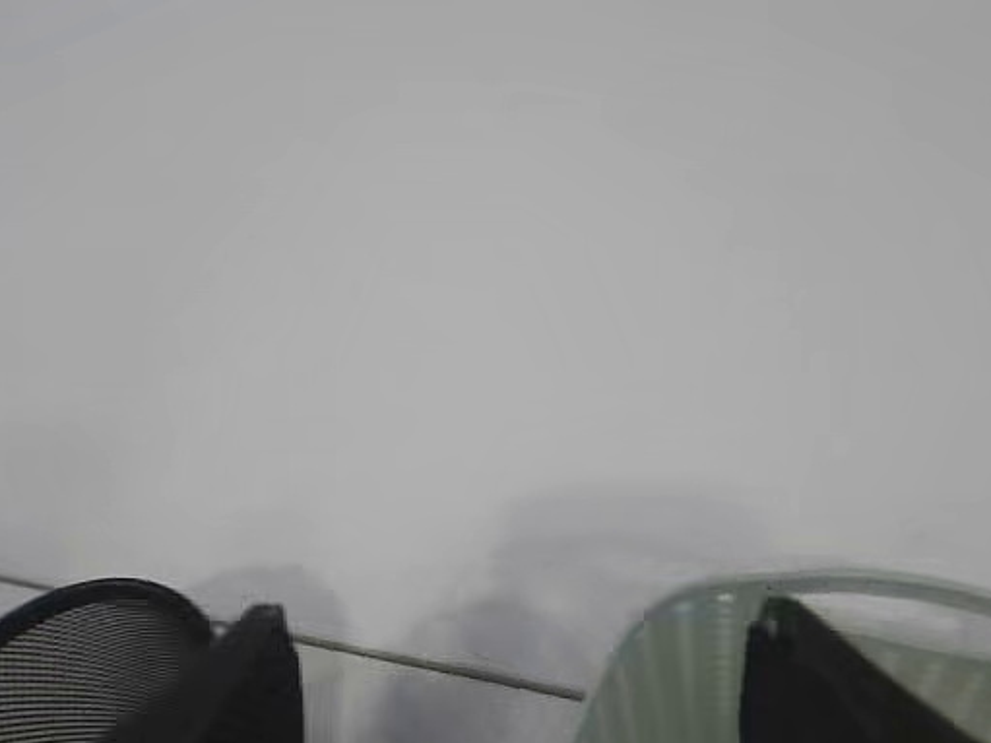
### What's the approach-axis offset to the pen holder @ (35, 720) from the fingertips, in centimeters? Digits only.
12.3

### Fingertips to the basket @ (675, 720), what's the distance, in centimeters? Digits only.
17.2

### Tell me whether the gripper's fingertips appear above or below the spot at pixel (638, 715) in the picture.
above

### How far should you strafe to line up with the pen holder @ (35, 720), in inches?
5.4 left

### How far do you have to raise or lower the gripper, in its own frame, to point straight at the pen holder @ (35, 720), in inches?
4.7 down

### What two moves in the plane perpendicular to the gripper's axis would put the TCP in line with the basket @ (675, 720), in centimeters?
4.8 right / 11.8 down

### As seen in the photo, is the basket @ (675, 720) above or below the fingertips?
below

